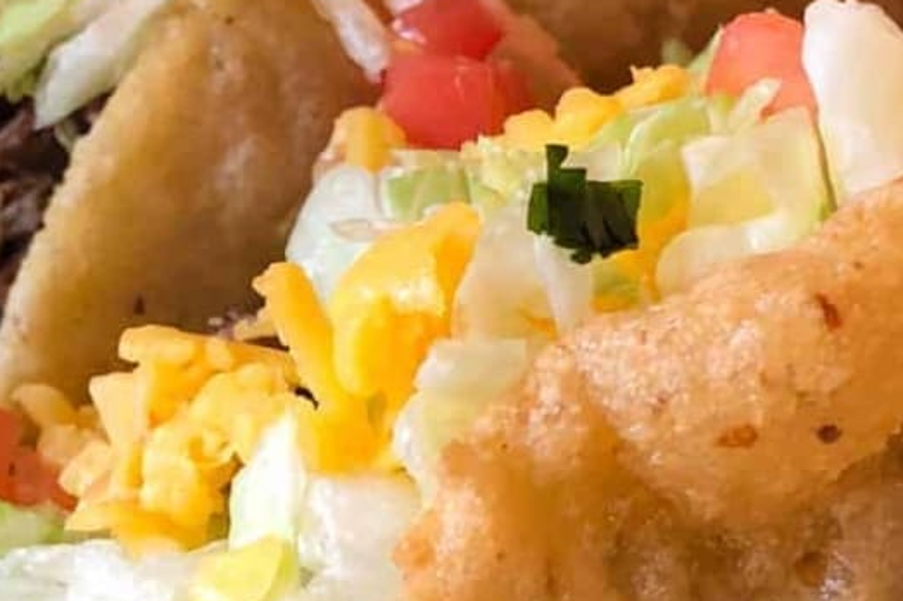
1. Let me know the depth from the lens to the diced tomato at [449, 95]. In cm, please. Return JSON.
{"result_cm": 36.3}
